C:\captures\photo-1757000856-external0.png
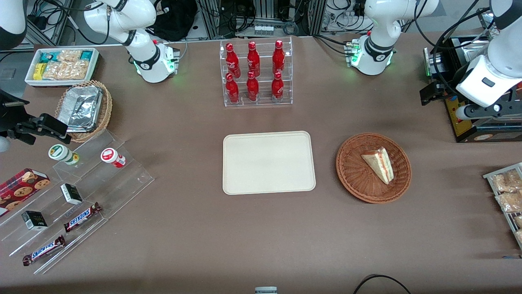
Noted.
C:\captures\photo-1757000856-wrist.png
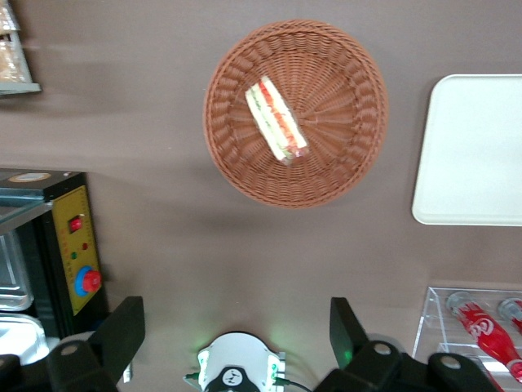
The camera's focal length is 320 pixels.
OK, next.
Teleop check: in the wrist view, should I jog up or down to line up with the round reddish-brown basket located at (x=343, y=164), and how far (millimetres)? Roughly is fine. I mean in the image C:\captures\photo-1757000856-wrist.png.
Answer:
49 mm up.
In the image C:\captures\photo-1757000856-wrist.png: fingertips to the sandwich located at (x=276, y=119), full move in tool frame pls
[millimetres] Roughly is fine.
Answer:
33 mm to the right, then 120 mm up, then 327 mm forward.
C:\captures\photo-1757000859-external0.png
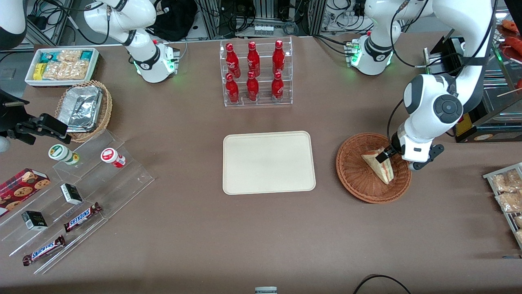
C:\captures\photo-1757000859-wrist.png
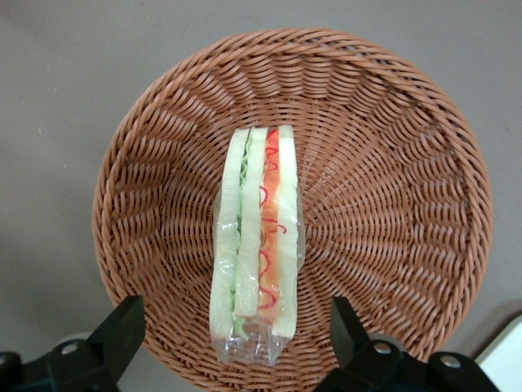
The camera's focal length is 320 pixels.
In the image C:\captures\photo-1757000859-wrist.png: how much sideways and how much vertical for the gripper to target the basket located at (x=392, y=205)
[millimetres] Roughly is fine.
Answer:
122 mm to the right, then 30 mm up.
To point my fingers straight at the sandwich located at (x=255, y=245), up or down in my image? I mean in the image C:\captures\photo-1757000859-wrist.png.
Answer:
Up.
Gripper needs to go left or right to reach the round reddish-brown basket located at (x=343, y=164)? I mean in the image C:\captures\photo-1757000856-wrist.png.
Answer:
Right.
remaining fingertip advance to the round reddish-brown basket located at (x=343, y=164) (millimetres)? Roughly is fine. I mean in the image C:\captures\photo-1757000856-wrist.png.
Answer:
405 mm.
